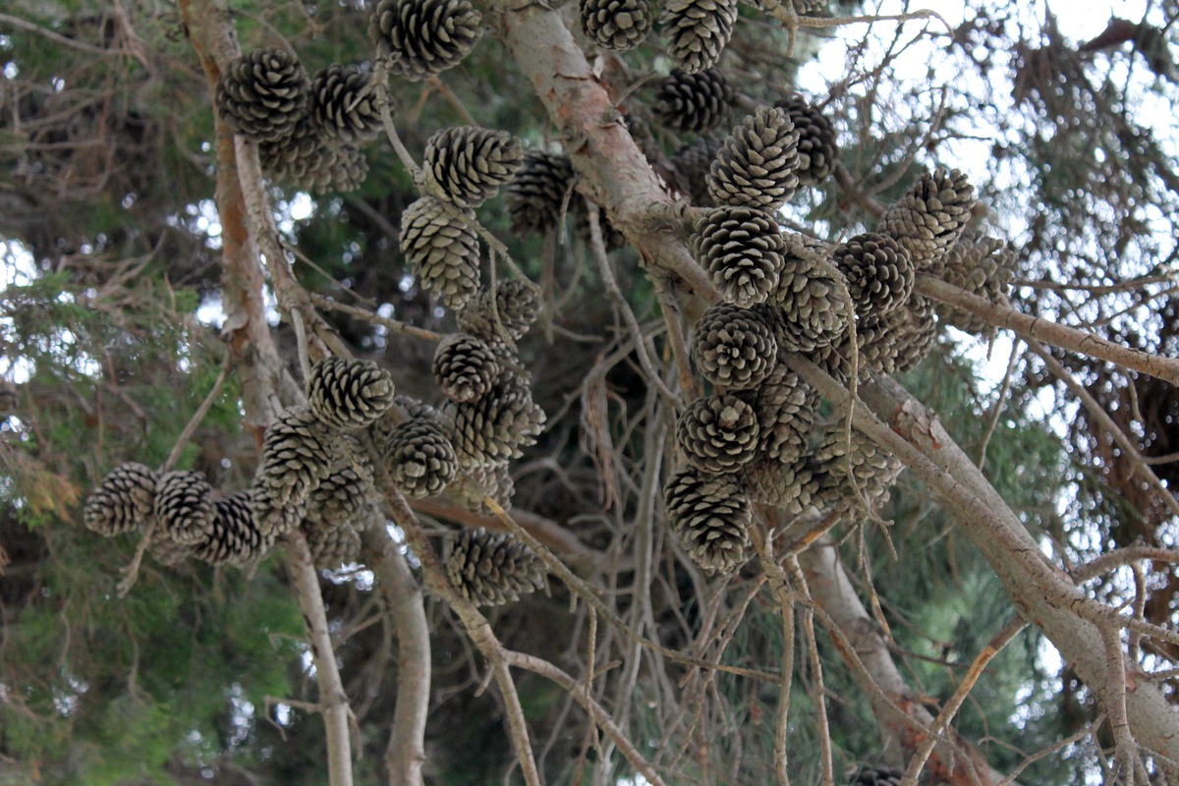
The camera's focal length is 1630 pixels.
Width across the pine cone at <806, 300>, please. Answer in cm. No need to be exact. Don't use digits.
Five centimetres
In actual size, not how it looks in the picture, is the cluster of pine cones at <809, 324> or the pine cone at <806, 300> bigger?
The cluster of pine cones
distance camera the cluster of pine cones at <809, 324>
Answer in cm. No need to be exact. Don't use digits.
Ninety-eight centimetres
